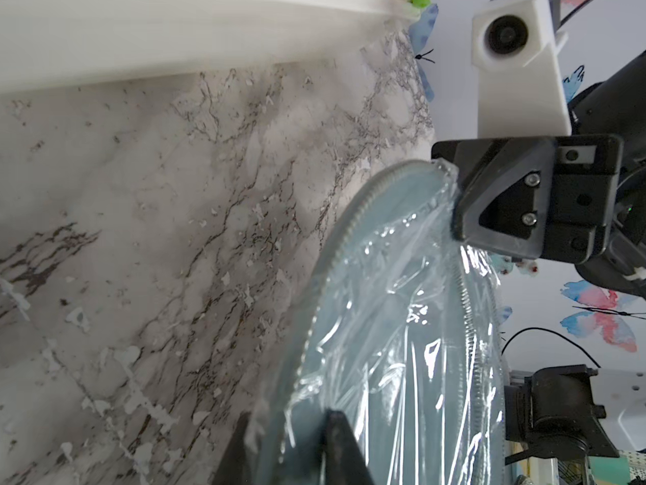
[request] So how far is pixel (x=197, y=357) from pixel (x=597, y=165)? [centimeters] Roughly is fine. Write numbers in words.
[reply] Twenty-three centimetres.
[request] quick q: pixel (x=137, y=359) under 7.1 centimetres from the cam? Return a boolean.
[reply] False
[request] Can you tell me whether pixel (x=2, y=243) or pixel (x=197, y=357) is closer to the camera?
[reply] Pixel (x=2, y=243).
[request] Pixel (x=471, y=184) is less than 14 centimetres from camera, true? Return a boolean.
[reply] False
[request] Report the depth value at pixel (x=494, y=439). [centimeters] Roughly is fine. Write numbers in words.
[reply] Twenty-three centimetres.
